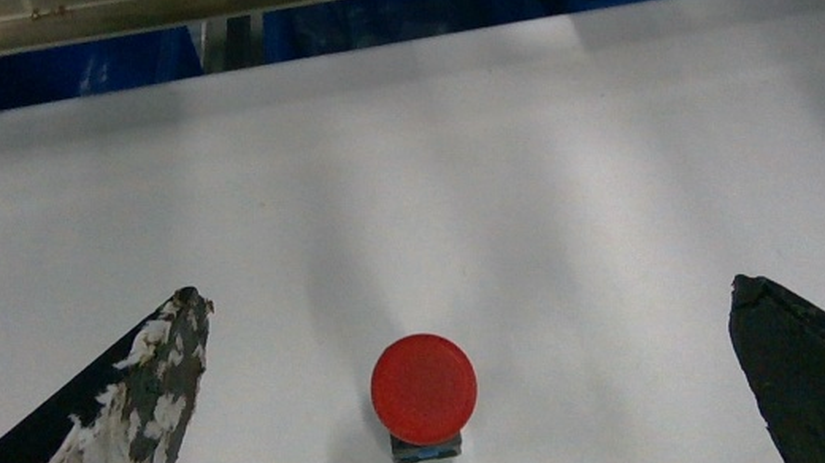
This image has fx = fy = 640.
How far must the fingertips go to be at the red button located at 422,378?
5.5 inches

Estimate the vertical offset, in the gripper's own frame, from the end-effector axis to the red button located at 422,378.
down by 4.4 inches

